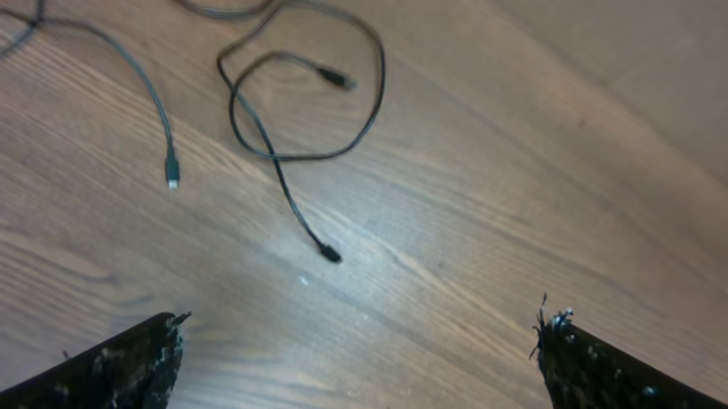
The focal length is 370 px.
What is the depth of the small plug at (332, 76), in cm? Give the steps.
Actual size ≈ 4.7 cm
Opposite edges: (317, 68), (354, 87)
Size in the image = √((354 - 317)² + (87 - 68)²) = 42 px
Distance from the camera = focal length · actual size / size in the image = 370 · 4.7 / 42 = 41.4 cm
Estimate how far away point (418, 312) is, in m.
0.426
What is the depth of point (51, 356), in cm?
32.8
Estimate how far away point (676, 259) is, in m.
0.547
